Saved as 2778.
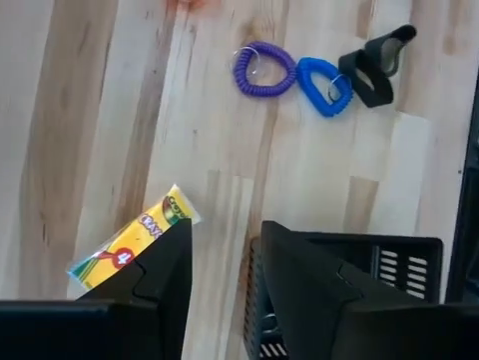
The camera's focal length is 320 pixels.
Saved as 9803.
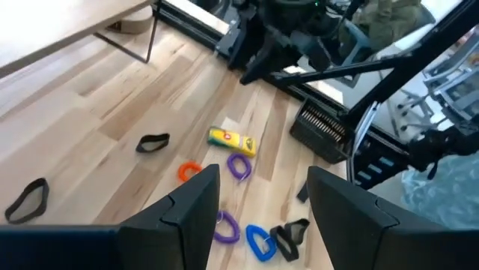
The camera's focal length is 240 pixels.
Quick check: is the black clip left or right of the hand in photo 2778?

right

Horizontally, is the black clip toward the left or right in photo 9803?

left

